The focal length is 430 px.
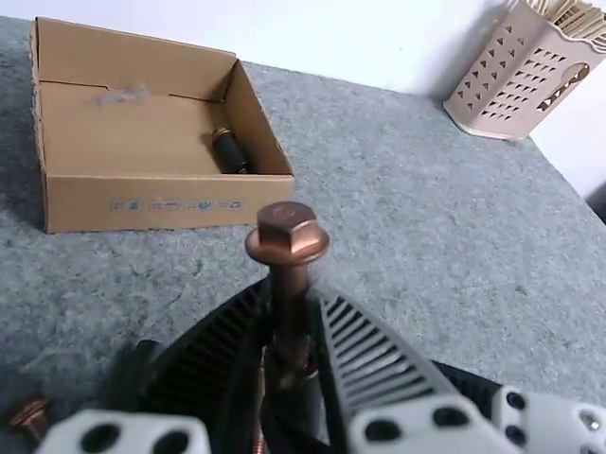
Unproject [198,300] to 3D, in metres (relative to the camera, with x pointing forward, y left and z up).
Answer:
(0.262, 0.064, -0.045)

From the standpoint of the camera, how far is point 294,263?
105mm

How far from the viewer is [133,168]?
308mm

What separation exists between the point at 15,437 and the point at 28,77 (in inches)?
10.47

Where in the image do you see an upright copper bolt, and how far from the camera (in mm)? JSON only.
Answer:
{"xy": [287, 235], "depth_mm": 102}

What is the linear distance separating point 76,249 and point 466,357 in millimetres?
277

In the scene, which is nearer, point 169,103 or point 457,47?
point 169,103

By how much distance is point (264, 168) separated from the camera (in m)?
0.331

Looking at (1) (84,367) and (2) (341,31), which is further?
(2) (341,31)

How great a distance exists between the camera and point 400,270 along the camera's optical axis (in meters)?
0.352

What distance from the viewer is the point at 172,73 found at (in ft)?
1.173

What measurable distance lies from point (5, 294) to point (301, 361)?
7.19 inches

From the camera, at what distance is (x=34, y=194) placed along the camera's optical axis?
0.871ft

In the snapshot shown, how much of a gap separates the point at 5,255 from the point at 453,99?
1.892 ft

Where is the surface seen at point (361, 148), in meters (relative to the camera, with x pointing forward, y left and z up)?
(0.452, -0.062, 0.083)

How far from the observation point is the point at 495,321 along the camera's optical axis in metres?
0.360

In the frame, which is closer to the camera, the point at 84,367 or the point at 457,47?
the point at 84,367

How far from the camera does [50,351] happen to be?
8.37 inches
